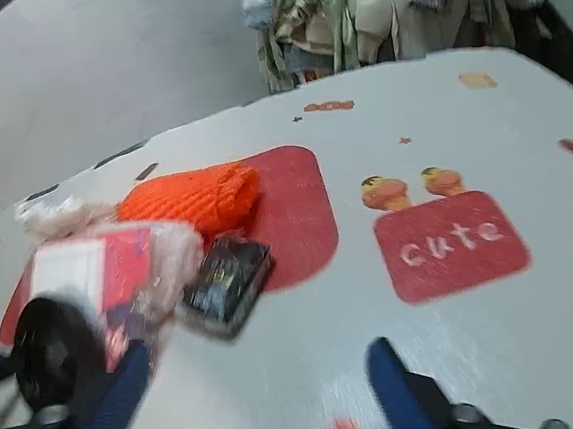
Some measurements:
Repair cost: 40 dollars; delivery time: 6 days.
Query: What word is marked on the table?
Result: The word "cute"
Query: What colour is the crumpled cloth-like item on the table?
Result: It is bright orange.
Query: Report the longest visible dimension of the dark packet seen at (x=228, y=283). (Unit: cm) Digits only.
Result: 6.9
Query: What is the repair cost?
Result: The repair cost is 40 dollars.
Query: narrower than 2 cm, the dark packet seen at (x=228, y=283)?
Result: No
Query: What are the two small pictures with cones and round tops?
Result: They are pictures of ice cream cones.
